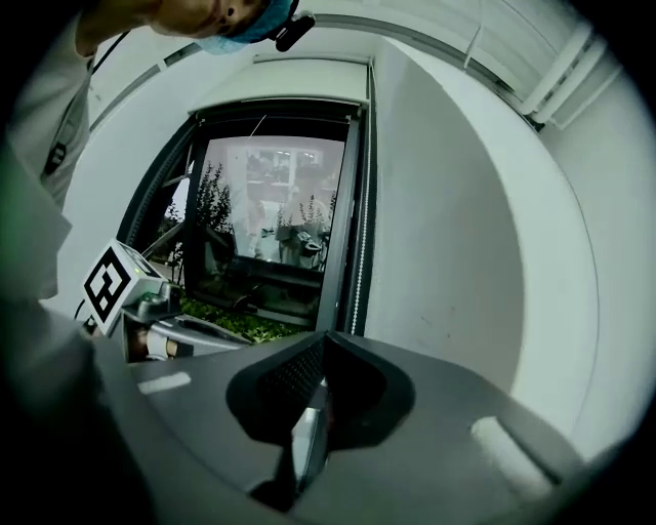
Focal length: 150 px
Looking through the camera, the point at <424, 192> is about 12.3cm away.
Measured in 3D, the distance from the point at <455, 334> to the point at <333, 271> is 24.6cm.
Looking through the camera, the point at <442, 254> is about 9.3cm away.
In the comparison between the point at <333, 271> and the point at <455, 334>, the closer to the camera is the point at <455, 334>.
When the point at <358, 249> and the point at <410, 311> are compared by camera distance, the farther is the point at <358, 249>.
